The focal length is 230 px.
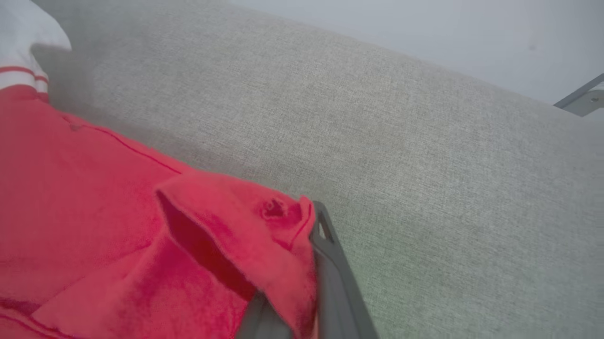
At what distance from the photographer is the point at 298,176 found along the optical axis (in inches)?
6.95

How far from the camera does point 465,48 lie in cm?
33.5

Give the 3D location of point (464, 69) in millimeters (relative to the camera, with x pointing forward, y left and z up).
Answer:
(363, -260, 159)

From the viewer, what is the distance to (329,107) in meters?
0.201

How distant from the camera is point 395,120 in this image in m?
0.198

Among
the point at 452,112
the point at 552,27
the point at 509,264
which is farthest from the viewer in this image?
the point at 552,27

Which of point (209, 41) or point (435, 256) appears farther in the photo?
point (209, 41)

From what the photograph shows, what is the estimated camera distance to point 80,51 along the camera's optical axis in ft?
0.760

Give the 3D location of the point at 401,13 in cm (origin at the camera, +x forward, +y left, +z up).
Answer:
(32.0, -14.1, 21.9)

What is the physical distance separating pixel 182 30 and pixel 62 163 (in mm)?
166

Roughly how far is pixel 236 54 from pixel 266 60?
30mm

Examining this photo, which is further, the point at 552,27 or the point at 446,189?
the point at 552,27

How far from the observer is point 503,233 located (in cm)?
16.5

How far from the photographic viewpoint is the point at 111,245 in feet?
0.476

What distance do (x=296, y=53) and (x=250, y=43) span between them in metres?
0.047

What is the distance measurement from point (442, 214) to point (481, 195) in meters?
0.038

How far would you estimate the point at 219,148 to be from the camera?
0.605 ft

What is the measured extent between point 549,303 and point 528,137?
0.134 metres

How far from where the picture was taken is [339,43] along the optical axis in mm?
231

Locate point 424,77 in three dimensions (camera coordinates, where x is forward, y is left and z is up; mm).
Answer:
(218, -117, 87)

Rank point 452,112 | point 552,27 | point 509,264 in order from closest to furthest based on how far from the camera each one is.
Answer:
point 509,264 < point 452,112 < point 552,27

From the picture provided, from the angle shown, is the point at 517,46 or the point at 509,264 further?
the point at 517,46

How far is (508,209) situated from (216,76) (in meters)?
0.265
